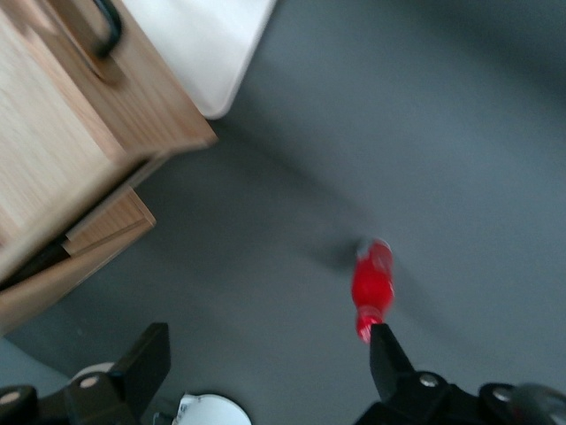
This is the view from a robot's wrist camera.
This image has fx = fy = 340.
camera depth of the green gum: Not in the image
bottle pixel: (372, 285)
